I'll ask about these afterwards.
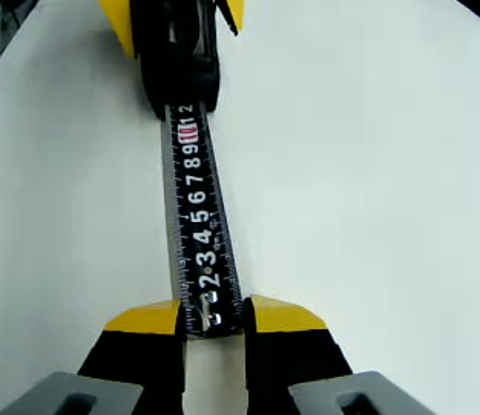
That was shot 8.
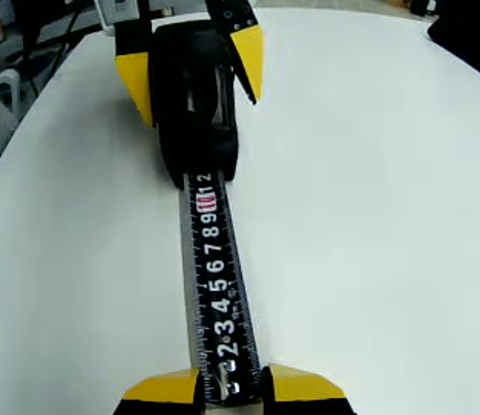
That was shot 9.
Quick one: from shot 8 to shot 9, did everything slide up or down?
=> down
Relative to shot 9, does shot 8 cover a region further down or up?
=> down
